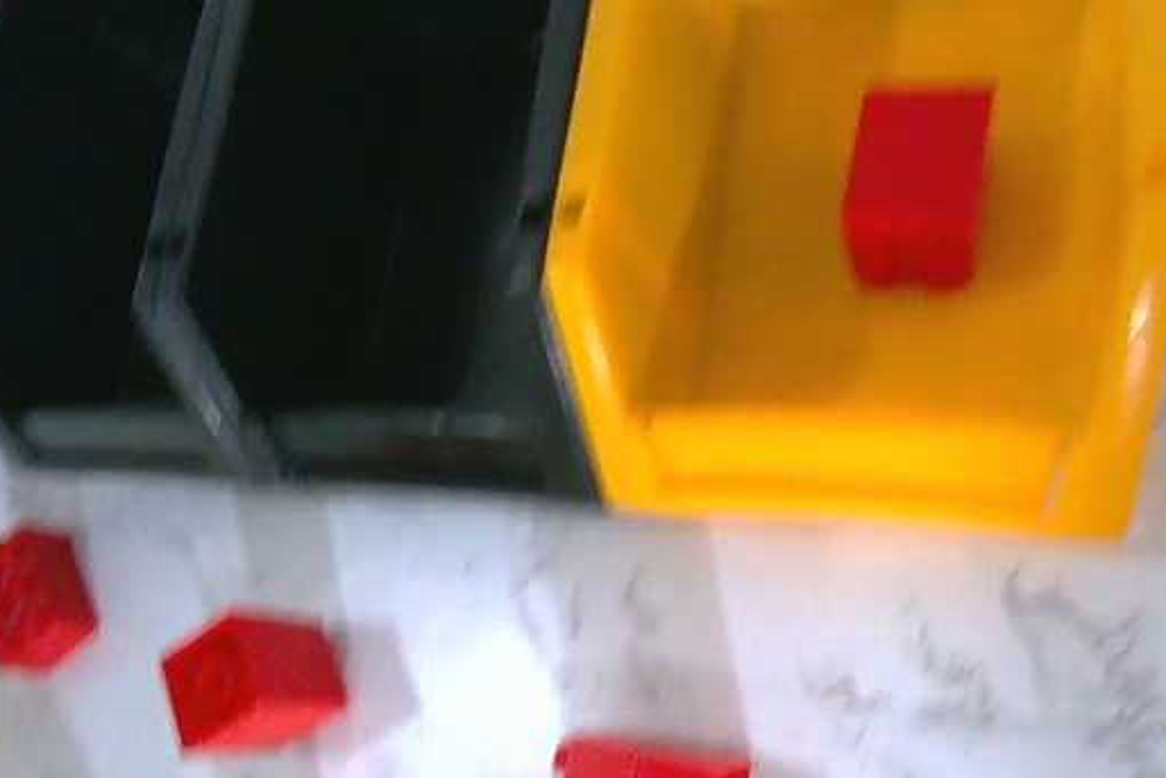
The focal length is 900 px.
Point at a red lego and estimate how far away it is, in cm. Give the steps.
Location: (917, 168)
Opposite edges: (904, 283), (924, 91)
Size in the image = √((924 - 904)² + (283 - 91)²) = 193 px
Physical size ≈ 4.6 cm
Distance from the camera = focal length · physical size / size in the image = 900 · 4.6 / 193 = 21.5 cm
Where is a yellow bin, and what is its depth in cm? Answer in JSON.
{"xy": [745, 382], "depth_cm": 25.3}
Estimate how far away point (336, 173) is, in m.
0.282
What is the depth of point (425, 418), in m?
0.241
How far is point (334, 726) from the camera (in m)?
0.286
